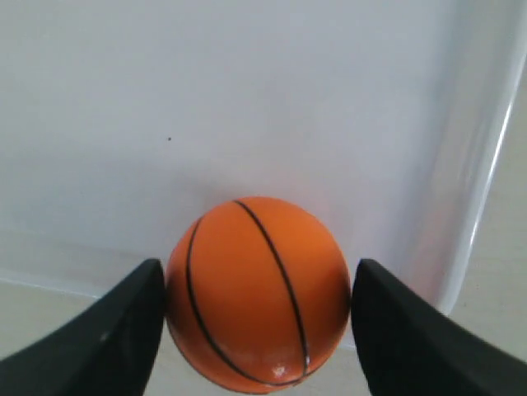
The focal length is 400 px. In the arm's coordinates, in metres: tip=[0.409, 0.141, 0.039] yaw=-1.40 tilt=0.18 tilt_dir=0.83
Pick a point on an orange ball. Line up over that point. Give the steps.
Orange ball: at (258, 280)
Where the gripper would land: (260, 289)
Gap right in the picture ≈ 0.001 m
Gap up in the picture ≈ 0.010 m
Picture right, in the arm's axes = (cos(yaw), sin(yaw)) = (cos(-1.40), sin(-1.40)) = (0.170, -0.985)
Picture up, in the arm's axes = (-sin(yaw), cos(yaw)) = (0.985, 0.170)
Move = gap right · picture right + gap up · picture up = 0.001 · (0.170, -0.985) + 0.010 · (0.985, 0.170) = (0.010, 0.001) m
Goal = tip + move = (0.409, 0.141) + (0.010, 0.001) = (0.419, 0.142) m
Distance to move = √(0.010² + 0.001²) = 0.010 m
Lined up before moving (within 0.02 m)? 0.010 < 0.02, so yes
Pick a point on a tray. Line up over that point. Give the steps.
Tray: at (149, 113)
Where the gripper would land: (260, 289)
Gap right in the picture ≈ -0.048 m
Gap up in the picture ≈ 0.048 m
Picture right, in the arm's axes = (cos(yaw), sin(yaw)) = (cos(-1.40), sin(-1.40)) = (0.170, -0.985)
Picture up, in the arm's axes = (-sin(yaw), cos(yaw)) = (0.985, 0.170)
Move = gap right · picture right + gap up · picture up = -0.048 · (0.170, -0.985) + 0.048 · (0.985, 0.170) = (0.039, 0.055) m
Goal = tip + move = (0.409, 0.141) + (0.039, 0.055) = (0.448, 0.196) m
Distance to move = √(0.039² + 0.055²) = 0.067 m
Lined up before moving (within 0.02 m)? 0.067 ≥ 0.02, so no
